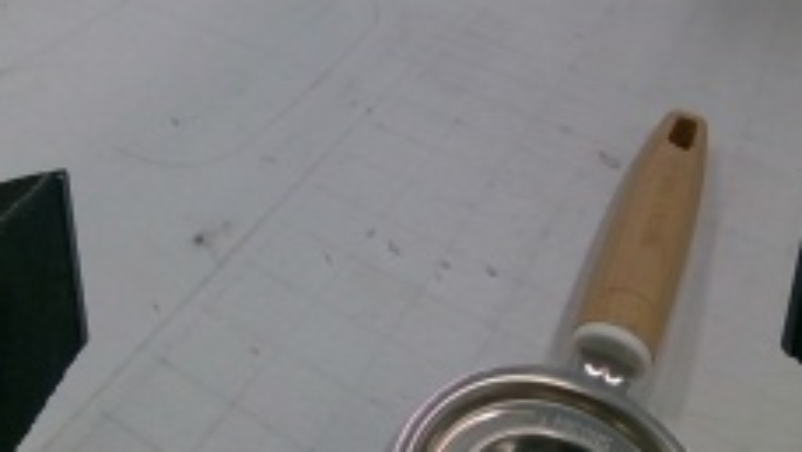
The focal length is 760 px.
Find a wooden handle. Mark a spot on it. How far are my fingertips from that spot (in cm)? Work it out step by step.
Where the fingertips would meet: at (422, 215), depth ≈ 11.4 cm
Wooden handle: at (632, 271), depth ≈ 20.9 cm
Forward = object depth - fingertip depth = 20.9 - 11.4 = 9.5 cm
Right of the fingertips ≈ 6.6 cm
Down from the fingertips ≈ 2.2 cm
Distance = √(forward² + right² + down²) = √(9.5² + 6.6² + 2.2²) = 11.8 cm
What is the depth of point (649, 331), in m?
0.20
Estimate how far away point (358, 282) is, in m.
0.22
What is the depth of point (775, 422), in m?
0.20
